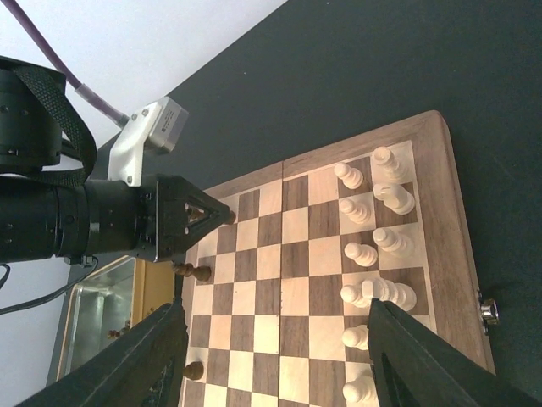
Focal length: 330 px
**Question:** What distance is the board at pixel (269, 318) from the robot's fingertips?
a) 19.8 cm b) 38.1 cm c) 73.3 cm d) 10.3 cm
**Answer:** a

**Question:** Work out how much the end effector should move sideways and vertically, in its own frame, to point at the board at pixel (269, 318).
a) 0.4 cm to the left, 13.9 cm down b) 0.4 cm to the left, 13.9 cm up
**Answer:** a

